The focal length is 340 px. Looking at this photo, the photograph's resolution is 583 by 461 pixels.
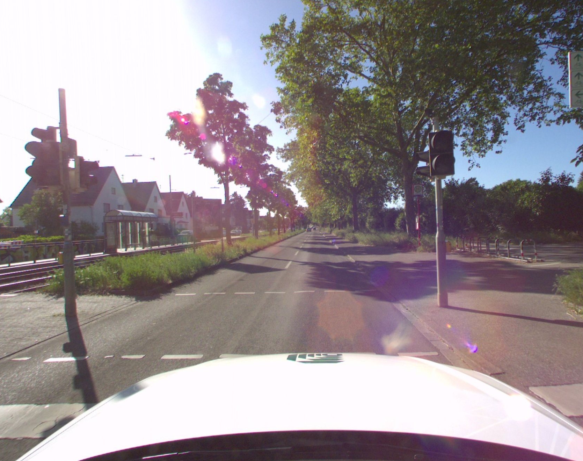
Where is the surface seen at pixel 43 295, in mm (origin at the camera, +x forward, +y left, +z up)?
(8178, 5671, -1473)

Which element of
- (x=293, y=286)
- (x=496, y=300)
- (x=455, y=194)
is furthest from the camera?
(x=455, y=194)

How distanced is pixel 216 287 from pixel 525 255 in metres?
10.4

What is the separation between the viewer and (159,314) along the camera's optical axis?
20.6ft

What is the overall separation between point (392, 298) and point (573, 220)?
48.9 feet

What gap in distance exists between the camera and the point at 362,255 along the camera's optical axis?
53.2ft

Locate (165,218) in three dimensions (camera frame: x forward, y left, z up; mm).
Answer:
(67958, 24518, 2325)

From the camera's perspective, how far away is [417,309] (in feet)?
19.3

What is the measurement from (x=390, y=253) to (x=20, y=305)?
43.6 ft

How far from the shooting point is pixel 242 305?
6694 millimetres

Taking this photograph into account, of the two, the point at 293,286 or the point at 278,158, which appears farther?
the point at 278,158

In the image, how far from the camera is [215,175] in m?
20.9

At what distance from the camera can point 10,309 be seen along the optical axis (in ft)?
22.7

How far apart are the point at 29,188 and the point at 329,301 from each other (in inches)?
2314

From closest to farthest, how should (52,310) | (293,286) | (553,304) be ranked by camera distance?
1. (553,304)
2. (52,310)
3. (293,286)

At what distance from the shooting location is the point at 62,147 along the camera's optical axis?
6080 mm

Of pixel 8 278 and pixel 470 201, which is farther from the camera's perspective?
pixel 470 201

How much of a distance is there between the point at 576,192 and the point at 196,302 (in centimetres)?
1852

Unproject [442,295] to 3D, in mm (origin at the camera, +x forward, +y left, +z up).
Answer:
(6744, -3086, -1294)

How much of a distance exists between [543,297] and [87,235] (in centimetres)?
4155

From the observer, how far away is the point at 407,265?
36.8 feet

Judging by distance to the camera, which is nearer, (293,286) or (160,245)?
(293,286)

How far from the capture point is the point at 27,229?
134 ft
